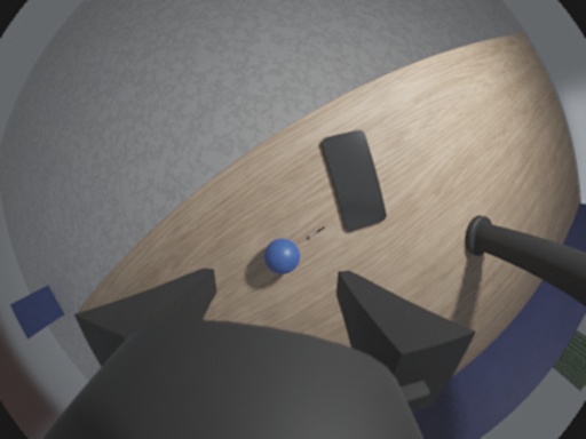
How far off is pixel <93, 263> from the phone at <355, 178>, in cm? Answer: I get 214.7cm.
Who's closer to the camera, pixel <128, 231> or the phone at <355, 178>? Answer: Closer: the phone at <355, 178>
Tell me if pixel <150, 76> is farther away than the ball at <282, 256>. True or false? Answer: true
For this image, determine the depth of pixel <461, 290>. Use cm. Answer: It's 37.4cm away.
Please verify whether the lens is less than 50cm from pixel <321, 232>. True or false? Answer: true
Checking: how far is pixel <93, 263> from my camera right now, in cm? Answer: About 128.2cm.
